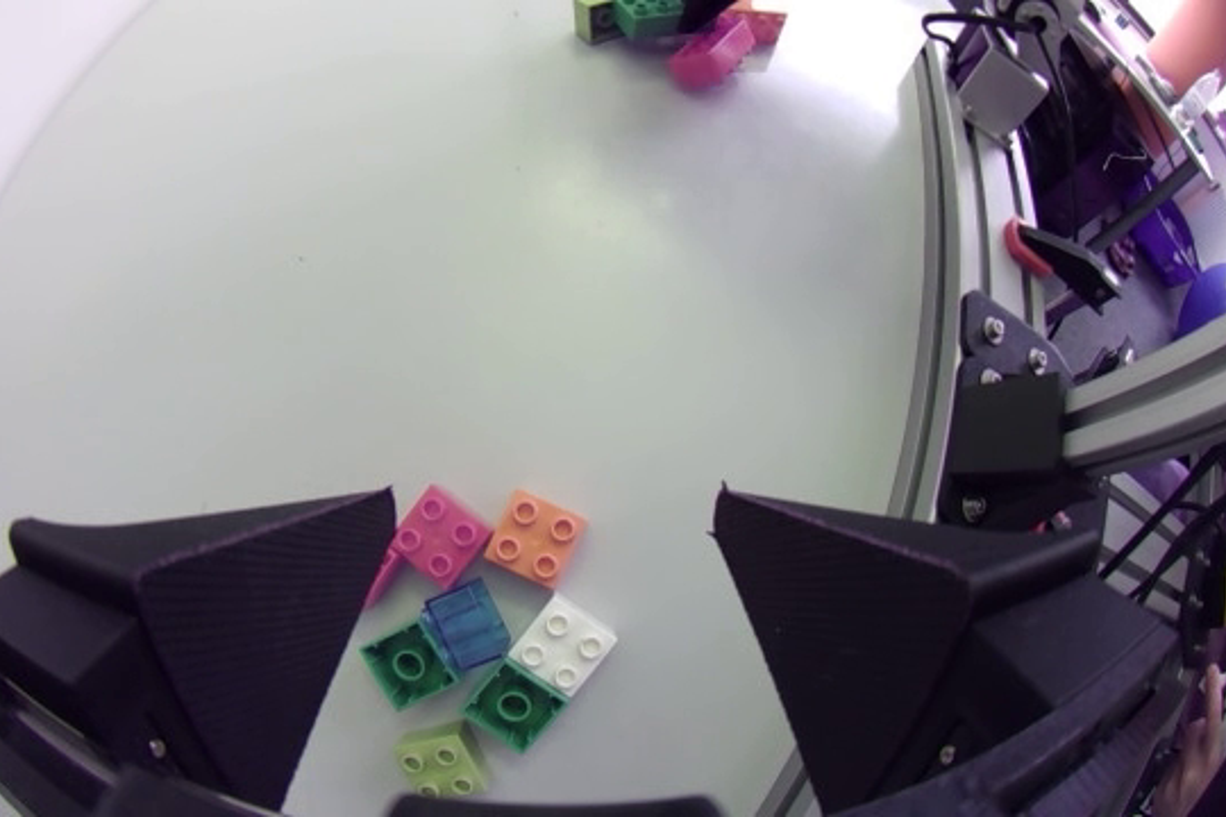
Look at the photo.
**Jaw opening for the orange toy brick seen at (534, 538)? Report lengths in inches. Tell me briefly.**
Around 1.2 inches across.

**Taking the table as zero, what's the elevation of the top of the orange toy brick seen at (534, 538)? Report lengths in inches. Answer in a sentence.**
It reaches 0.9 inches.

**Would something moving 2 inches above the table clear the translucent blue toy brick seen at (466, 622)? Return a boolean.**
True

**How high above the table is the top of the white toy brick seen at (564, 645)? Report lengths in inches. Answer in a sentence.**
It reaches 0.9 inches.

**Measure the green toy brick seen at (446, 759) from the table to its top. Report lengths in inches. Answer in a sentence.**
It stands 1.0 inches high.

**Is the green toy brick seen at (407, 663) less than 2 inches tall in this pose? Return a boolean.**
True

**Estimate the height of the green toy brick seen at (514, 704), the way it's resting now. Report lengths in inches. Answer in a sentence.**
Its top is 0.9 inches up.

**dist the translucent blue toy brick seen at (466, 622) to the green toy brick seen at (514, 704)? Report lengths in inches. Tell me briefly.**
Straight line: 1.6 inches.

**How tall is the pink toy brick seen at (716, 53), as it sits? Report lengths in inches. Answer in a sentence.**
It's 1.0 inches tall.

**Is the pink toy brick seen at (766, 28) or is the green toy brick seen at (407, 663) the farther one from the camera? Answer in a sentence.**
It's the pink toy brick.

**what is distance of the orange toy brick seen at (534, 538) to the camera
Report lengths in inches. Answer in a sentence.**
I'd estimate 7.6 inches.

